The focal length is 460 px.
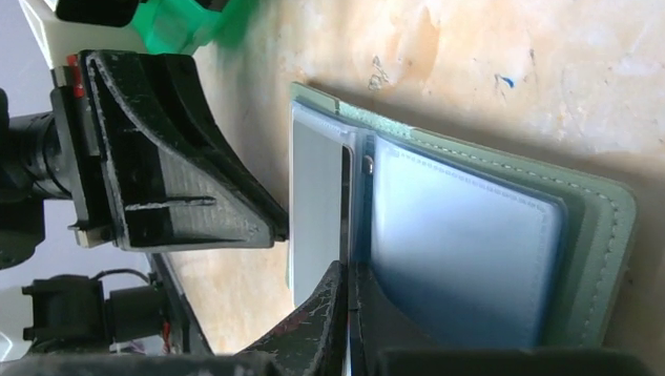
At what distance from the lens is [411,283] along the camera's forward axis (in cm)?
12.9

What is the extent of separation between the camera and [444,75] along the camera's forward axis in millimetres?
131

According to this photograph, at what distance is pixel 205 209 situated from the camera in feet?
0.736

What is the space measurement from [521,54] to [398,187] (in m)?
0.048

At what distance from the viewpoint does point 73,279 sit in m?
0.513

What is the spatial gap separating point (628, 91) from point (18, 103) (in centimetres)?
80.9

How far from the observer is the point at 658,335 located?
0.271ft

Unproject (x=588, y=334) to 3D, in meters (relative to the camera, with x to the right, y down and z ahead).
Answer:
(0.054, 0.031, 0.091)

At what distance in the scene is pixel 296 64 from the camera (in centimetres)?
21.7

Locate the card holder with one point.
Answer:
(465, 237)

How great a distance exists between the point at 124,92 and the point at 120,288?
0.431m

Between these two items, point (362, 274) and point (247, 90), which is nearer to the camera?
point (362, 274)

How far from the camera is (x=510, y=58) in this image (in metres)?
0.110

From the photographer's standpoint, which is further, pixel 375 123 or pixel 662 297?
pixel 375 123

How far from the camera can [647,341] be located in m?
0.084

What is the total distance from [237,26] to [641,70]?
24.6cm

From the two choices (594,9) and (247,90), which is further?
(247,90)

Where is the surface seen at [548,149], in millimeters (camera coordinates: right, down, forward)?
(50, -9, 102)
